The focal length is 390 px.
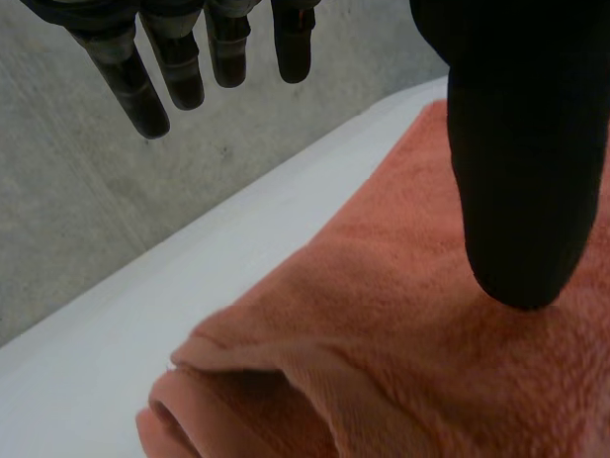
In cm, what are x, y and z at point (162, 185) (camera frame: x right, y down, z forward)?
(-23.3, -7.1, 63.7)

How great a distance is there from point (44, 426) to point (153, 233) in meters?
0.407

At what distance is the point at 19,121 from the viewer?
1.729 ft

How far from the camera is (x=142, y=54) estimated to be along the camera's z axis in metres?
0.612

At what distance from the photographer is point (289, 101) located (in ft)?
2.533

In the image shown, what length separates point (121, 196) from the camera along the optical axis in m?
0.602

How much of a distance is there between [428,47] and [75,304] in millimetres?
992

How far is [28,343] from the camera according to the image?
46.3 centimetres

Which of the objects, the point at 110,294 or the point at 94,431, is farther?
the point at 110,294

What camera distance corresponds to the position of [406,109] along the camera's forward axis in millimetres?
633

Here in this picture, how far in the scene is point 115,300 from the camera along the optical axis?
0.444 m

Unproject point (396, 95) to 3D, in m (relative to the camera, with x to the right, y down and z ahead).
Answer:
(0.205, -0.297, 0.860)

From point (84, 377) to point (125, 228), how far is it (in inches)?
13.97

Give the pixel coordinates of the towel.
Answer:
[405, 365]

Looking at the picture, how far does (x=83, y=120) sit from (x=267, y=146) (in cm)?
31.0

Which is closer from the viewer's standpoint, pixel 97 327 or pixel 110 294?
pixel 97 327

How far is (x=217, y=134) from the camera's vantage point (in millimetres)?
690

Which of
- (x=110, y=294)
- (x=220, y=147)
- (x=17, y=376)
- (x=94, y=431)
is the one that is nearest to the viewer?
(x=94, y=431)
